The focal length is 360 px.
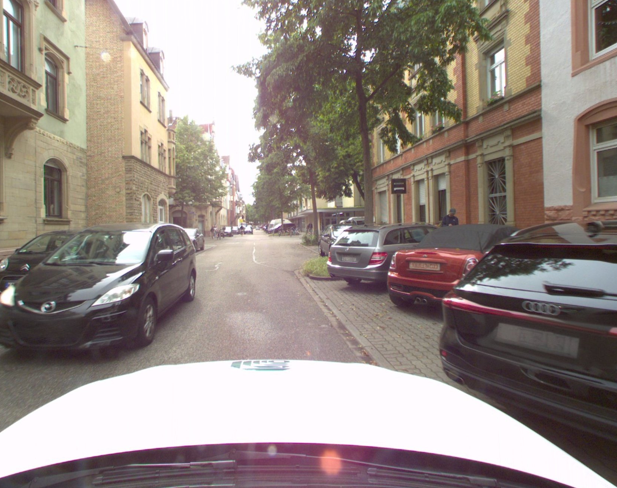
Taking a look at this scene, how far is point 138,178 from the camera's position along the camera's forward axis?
19.7 meters

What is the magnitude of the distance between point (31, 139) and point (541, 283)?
1243cm

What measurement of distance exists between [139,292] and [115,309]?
33cm

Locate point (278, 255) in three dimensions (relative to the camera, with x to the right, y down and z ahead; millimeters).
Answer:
(-1564, 536, 17332)

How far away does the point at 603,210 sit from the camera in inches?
373

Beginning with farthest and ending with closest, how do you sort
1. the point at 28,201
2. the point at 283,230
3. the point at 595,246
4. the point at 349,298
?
the point at 283,230 > the point at 28,201 > the point at 349,298 > the point at 595,246

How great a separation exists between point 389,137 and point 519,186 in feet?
16.5

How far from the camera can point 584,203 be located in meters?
9.99

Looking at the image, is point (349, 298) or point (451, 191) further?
point (451, 191)

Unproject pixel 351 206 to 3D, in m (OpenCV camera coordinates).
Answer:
(5.23, -4.96, 48.64)

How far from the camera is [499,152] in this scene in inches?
508

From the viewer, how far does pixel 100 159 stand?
730 inches

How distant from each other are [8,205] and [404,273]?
10043 mm

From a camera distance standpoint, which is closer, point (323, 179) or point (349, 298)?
point (349, 298)

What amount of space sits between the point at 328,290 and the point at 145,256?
403 centimetres

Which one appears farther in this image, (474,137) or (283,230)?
(283,230)

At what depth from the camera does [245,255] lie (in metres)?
17.9

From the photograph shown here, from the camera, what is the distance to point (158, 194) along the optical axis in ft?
77.9

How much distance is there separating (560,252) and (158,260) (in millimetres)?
4666

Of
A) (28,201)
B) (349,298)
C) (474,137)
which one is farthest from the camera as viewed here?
(474,137)

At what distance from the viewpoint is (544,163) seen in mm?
11079

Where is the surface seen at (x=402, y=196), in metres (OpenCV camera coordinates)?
(5.24, -2.76, 22.08)

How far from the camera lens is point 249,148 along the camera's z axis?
83.5ft
